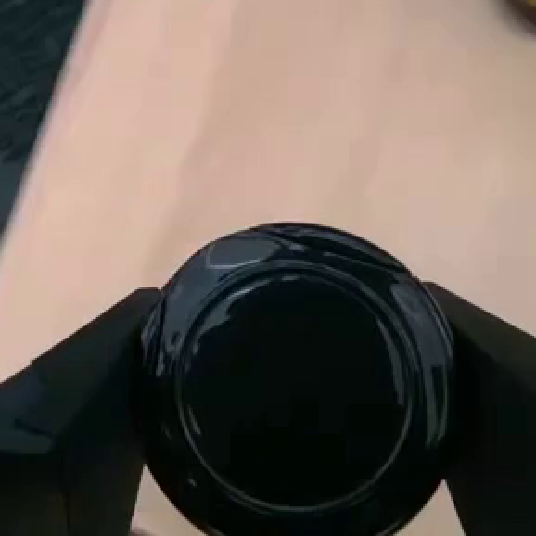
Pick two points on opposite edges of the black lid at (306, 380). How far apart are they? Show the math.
Real span ≈ 4.1 cm
Opposite edges: (141, 380), (449, 380)
Apparent span = 449 − 141 = 308 px
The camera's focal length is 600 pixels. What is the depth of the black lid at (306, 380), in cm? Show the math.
Depth = focal length × real span / apparent span = 600 × 4.1 / 308 = 8.0 cm
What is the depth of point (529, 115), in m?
0.20
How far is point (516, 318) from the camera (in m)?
0.18
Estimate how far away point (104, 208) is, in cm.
20.8
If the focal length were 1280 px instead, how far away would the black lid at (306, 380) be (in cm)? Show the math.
Depth = focal length × real span / apparent span = 1280 × 4.1 / 308 = 17.0 cm
